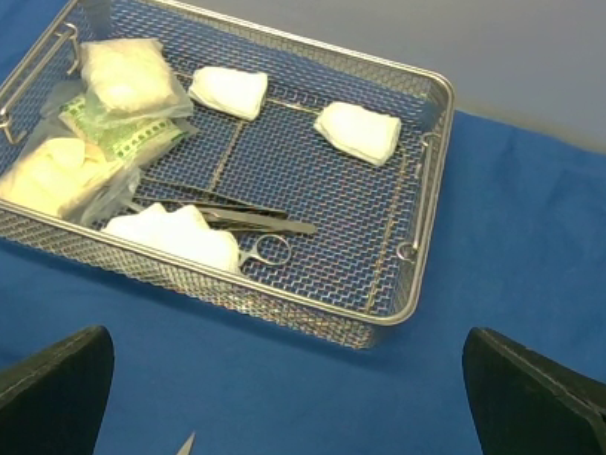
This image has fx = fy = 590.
1. Can you tell me the distance from the gripper's fingers to the tray @ (352, 280)? No need to be exact. Reply in plain English.
Roughly 326 mm.
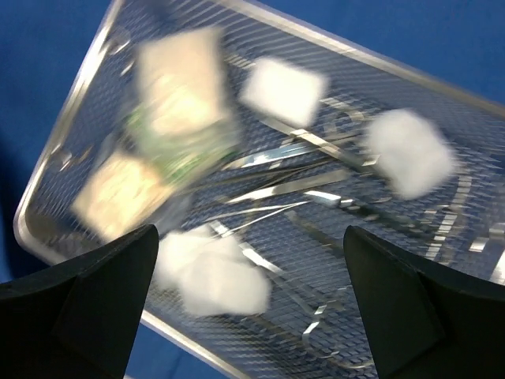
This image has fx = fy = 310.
2. Can you tell me the distance from the gripper's fingers to the blue cloth @ (450, 39)? No need to be exact. Reply in plain English.
Roughly 256 mm.
